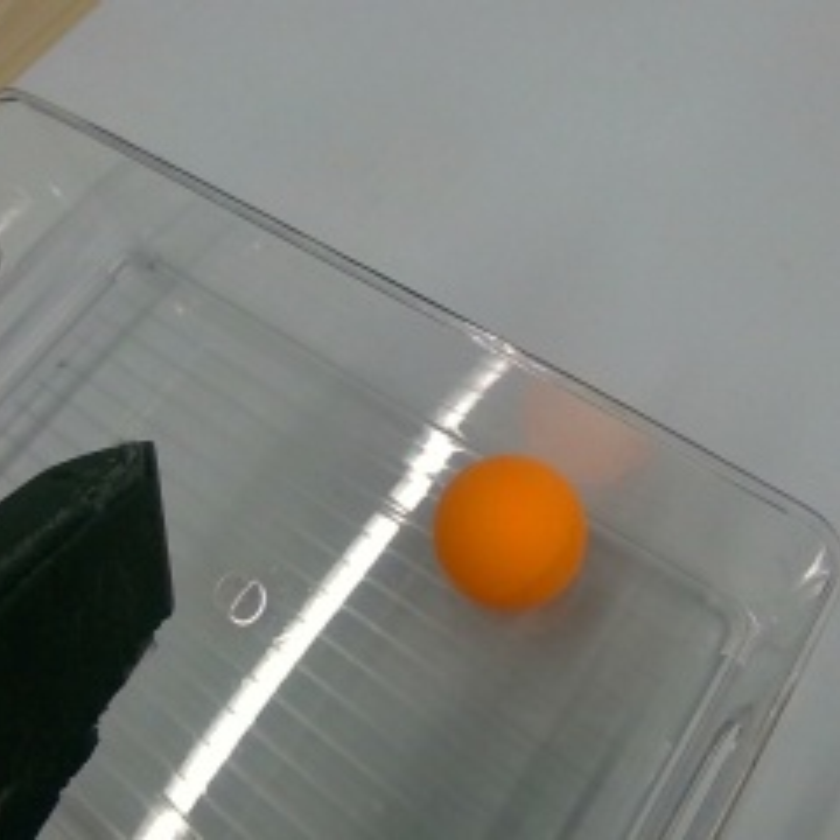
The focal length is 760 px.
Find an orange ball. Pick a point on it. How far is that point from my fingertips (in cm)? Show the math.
Where the fingertips would meet: pixel (533, 470), depth ≈ 11.4 cm
Orange ball: pixel (509, 530), depth ≈ 19.0 cm
Forward = object depth − fingertip depth = 19.0 − 11.4 = 7.6 cm
Right of the fingertips ≈ 0.0 cm
Down from the fingertips ≈ 2.0 cm
Distance = √(forward² + right² + down²) = √(7.6² + 0.0² + 2.0²) = 7.9 cm
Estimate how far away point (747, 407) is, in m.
0.24
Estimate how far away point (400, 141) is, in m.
0.30
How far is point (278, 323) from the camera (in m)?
0.28
